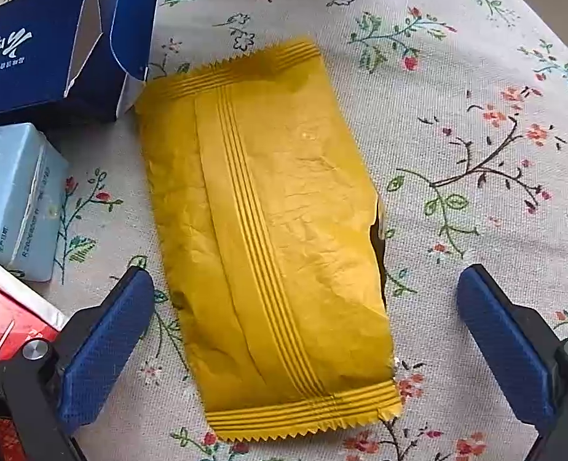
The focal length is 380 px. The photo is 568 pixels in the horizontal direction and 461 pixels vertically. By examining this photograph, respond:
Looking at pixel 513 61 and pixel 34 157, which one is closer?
pixel 34 157

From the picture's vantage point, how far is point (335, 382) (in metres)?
0.092

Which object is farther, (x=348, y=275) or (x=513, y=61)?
(x=513, y=61)

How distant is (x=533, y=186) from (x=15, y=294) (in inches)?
6.95

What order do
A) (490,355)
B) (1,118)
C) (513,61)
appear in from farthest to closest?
(513,61) → (1,118) → (490,355)

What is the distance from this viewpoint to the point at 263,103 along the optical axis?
122 mm

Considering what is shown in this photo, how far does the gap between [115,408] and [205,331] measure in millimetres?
51

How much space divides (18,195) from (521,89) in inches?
7.77

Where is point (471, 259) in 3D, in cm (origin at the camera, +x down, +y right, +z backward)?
(1.1, 6.0, -11.3)

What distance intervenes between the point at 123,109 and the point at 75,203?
42 millimetres

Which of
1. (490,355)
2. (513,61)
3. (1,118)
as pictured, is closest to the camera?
(490,355)

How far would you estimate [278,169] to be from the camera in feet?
0.366

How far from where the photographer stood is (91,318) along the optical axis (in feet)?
0.286

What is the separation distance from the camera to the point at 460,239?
0.115 meters

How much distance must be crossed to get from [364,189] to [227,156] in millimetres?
43

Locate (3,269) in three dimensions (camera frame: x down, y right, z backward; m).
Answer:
(0.016, -0.087, -0.094)

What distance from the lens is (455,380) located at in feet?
0.343

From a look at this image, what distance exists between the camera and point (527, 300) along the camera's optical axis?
10.7 centimetres

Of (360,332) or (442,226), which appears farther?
(442,226)

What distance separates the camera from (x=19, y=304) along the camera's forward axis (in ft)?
0.308

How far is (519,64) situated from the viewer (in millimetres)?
135

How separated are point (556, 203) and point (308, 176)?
93 millimetres

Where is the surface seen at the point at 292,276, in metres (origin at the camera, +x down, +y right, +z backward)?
(0.012, 0.002, -0.099)
